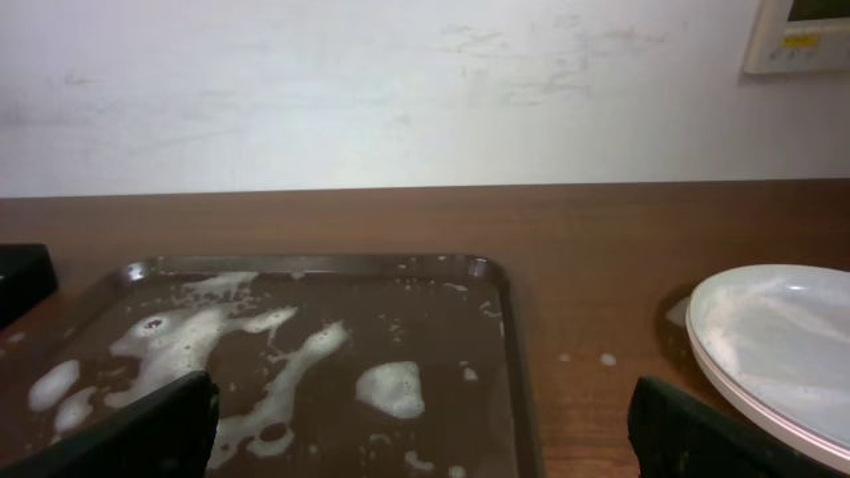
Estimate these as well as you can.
1. How far is it, along the gripper's heading, from the fingertips to the smeared plate seen at x=768, y=311? (in centimetres)
21.3 centimetres
2. Please say if the smeared plate seen at x=768, y=311 is on the left or right of the tool.
right
